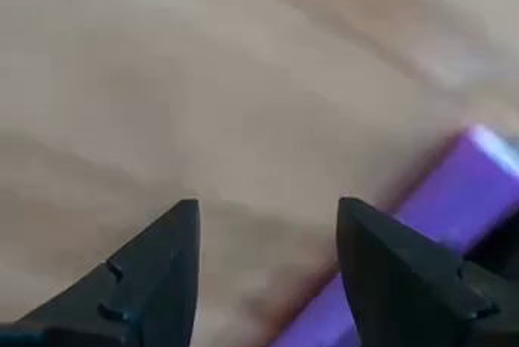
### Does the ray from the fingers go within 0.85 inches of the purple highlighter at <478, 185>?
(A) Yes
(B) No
B

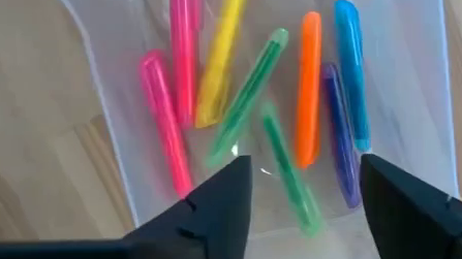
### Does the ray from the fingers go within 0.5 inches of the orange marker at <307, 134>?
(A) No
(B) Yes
A

